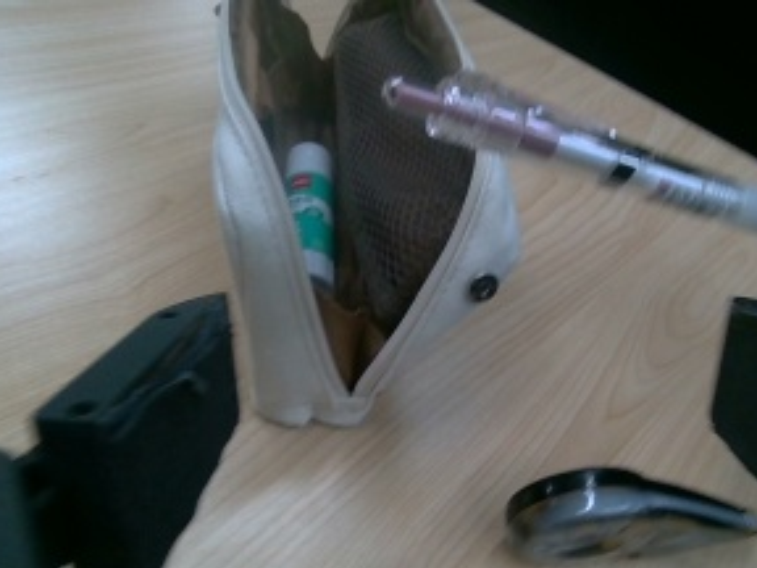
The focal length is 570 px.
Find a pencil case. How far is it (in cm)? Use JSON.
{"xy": [424, 198], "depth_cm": 19.8}
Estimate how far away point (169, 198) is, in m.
0.279
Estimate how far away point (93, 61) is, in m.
0.345
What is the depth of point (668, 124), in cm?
49.1
